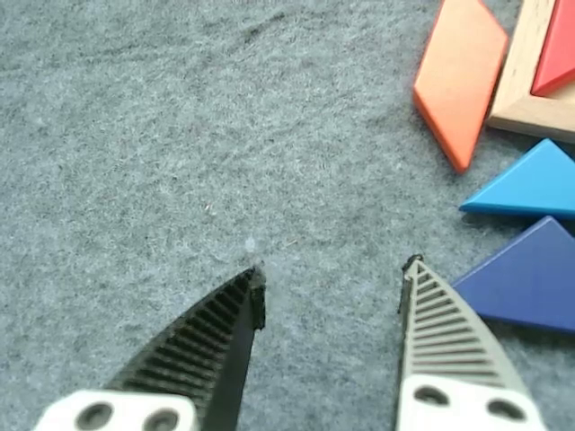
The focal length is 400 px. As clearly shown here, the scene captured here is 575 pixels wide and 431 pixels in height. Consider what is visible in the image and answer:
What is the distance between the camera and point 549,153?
12.8 centimetres

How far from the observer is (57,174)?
0.628ft

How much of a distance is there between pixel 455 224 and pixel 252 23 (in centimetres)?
11.9

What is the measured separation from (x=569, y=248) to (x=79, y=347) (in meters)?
0.183

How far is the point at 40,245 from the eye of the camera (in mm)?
186

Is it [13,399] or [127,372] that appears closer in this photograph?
[127,372]

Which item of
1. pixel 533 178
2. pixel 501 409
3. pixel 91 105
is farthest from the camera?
pixel 91 105

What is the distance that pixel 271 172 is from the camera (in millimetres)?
162

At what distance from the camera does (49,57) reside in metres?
0.207

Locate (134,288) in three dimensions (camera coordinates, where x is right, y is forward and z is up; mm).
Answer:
(-63, 168, -30)

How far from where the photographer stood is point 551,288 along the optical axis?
120 mm

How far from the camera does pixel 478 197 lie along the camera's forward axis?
0.429ft

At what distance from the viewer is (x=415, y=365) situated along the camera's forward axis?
0.087 m

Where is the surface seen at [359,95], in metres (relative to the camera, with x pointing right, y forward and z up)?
(0.028, 0.158, 0.047)

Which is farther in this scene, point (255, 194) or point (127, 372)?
point (255, 194)

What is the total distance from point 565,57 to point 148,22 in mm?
173

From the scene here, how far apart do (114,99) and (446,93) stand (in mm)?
146

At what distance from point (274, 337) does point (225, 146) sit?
7.9 centimetres

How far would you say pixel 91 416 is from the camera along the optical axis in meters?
0.074

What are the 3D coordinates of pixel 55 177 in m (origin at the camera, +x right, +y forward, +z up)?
(-0.109, 0.191, 0.018)

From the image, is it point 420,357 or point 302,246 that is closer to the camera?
point 420,357

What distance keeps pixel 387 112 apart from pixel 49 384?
0.176 m

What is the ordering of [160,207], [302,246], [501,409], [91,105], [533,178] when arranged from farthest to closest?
[91,105] > [160,207] > [302,246] > [533,178] > [501,409]
